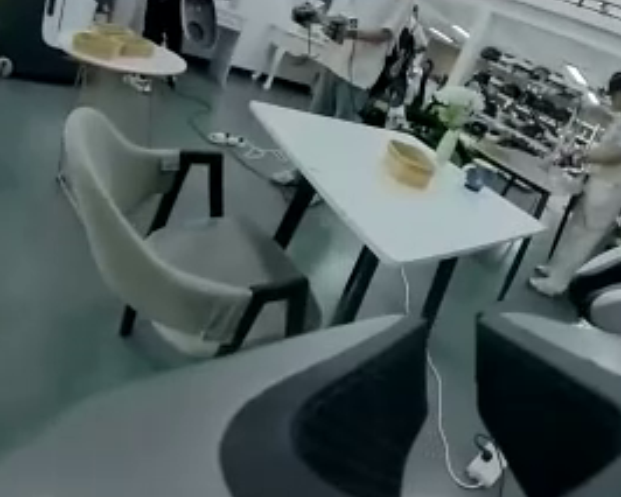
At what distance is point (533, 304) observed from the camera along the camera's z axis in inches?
75.71

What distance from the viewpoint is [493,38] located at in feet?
14.545

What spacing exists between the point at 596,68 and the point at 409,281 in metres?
4.484

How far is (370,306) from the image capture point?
162.3 cm

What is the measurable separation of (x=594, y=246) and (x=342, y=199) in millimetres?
2003

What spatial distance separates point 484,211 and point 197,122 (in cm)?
238.5

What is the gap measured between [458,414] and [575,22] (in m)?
5.068

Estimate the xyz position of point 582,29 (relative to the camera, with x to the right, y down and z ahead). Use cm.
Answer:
(351.2, -291.4, 311.4)

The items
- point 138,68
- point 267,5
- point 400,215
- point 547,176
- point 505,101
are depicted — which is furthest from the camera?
point 505,101

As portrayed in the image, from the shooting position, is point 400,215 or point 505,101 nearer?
point 400,215

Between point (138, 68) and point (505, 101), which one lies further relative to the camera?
point (505, 101)

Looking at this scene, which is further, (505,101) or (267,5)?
(505,101)

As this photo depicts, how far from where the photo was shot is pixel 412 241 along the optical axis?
631 mm

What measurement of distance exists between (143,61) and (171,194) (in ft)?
2.110

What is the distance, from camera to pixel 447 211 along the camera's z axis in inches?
31.65

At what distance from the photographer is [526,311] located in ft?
6.032

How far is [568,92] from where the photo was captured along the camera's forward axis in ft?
11.615

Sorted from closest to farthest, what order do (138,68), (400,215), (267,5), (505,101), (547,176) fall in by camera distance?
(400,215) < (138,68) < (547,176) < (267,5) < (505,101)

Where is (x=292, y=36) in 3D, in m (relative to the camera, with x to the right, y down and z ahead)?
(-0.361, -2.437, 3.830)

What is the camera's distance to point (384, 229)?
0.637m

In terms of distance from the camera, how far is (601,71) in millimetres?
3269

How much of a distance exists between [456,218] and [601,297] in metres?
0.647

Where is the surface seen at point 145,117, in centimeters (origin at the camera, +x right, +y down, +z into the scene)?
(-116.9, -81.2, 241.7)
